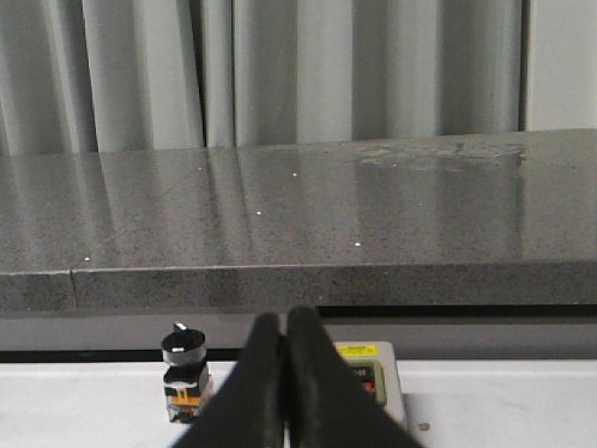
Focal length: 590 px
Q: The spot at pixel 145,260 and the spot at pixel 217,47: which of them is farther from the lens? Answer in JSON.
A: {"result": "spot at pixel 217,47"}
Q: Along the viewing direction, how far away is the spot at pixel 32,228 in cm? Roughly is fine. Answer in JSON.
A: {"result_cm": 68}
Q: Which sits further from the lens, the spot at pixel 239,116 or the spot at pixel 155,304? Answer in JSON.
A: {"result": "spot at pixel 239,116"}
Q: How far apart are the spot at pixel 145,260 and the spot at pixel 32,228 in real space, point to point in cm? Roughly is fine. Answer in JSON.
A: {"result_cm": 21}
